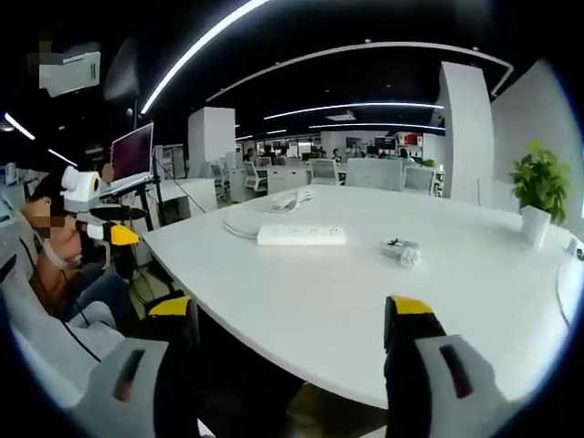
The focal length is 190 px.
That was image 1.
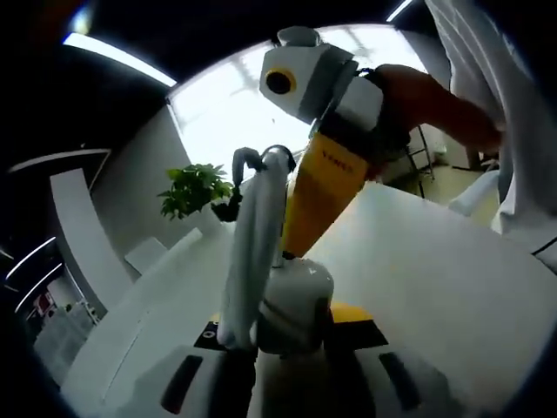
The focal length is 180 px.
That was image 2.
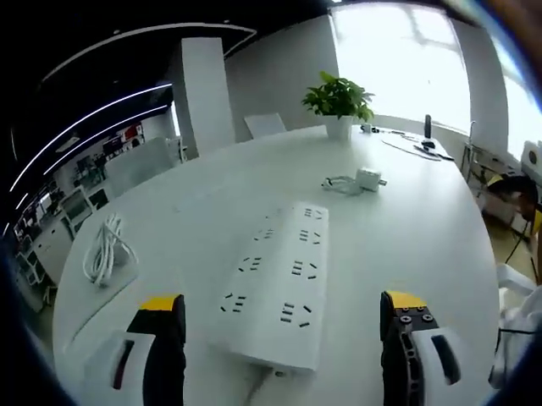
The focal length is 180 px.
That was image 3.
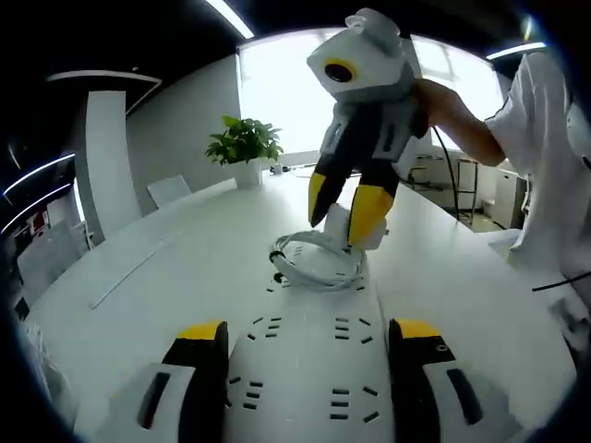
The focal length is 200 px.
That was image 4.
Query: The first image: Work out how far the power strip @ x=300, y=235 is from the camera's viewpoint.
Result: 44 centimeters
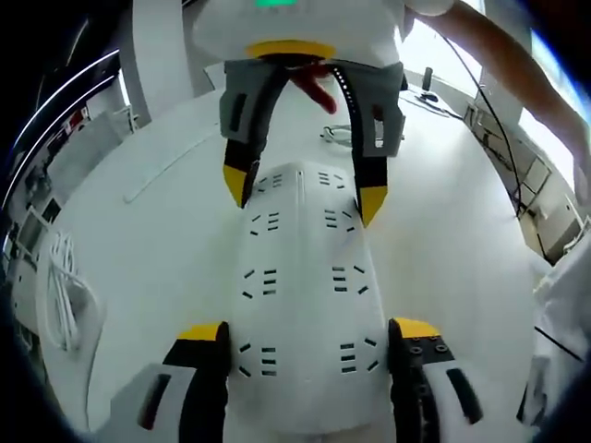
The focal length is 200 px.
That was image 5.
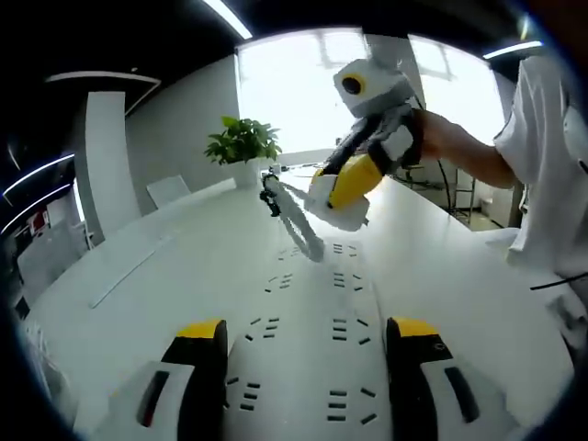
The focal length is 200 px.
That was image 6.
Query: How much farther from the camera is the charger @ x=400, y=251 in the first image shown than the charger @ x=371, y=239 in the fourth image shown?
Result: 19 centimeters
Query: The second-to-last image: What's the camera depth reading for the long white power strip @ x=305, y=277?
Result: 11 centimeters
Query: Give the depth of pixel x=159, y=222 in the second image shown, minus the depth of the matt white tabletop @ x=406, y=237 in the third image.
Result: 198 centimeters
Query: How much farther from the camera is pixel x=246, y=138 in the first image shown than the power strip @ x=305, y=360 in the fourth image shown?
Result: 539 centimeters
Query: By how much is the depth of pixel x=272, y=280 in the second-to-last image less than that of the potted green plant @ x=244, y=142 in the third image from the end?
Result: 64 centimeters
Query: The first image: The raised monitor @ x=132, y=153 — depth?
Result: 63 centimeters
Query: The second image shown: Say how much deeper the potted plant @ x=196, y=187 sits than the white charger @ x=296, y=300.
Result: 62 centimeters
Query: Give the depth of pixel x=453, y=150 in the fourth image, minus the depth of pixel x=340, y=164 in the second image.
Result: 153 centimeters
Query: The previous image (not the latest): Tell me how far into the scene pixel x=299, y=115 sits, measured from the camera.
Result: 35 centimeters
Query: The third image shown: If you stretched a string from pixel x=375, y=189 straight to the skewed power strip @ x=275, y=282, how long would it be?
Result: 27 centimeters
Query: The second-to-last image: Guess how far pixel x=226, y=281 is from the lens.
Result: 14 centimeters
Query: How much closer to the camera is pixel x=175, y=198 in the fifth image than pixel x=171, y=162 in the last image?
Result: 200 centimeters
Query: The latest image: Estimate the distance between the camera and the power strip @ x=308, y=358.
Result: 8 centimeters
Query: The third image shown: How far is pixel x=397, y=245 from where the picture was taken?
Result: 19 centimeters
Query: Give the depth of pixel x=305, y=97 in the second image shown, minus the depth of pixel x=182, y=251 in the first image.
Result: -29 centimeters
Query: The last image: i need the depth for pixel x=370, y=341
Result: 9 centimeters
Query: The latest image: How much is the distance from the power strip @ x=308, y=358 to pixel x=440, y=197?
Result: 245 centimeters
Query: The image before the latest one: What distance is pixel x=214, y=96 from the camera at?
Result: 60 centimeters
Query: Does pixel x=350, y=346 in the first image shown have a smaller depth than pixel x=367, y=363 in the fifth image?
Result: no
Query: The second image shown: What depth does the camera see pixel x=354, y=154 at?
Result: 7 centimeters
